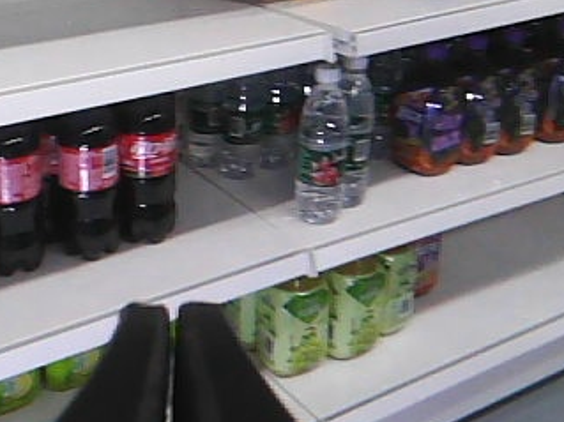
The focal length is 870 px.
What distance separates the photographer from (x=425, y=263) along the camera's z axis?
1.498 meters

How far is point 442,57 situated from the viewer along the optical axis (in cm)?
138.9

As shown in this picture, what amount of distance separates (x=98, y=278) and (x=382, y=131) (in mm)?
572

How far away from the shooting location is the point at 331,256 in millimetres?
1202

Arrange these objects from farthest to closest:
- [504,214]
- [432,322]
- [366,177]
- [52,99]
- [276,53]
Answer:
[504,214], [432,322], [366,177], [276,53], [52,99]

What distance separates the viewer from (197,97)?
131.7 centimetres

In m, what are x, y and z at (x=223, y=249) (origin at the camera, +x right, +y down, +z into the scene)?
(-0.077, 0.052, 1.158)

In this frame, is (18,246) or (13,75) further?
(18,246)

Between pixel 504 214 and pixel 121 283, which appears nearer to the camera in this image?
pixel 121 283

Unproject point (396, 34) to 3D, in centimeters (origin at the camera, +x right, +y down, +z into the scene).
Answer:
(13.9, -21.6, 108.0)

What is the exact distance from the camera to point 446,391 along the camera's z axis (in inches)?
57.40

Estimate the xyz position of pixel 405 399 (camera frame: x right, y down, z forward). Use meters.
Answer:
(0.176, 0.275, 1.337)

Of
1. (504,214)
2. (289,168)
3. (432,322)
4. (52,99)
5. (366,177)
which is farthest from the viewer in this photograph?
(504,214)

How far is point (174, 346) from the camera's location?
0.104m

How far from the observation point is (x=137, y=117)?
1065 millimetres

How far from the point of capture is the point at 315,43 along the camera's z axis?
3.398ft

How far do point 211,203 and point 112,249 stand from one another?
0.194 m

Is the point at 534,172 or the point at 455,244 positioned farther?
the point at 455,244

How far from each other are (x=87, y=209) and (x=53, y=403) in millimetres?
327

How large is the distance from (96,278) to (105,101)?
0.280 m

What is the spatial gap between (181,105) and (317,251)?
335 mm

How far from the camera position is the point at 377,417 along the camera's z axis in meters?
1.309

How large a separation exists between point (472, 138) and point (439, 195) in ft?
0.437
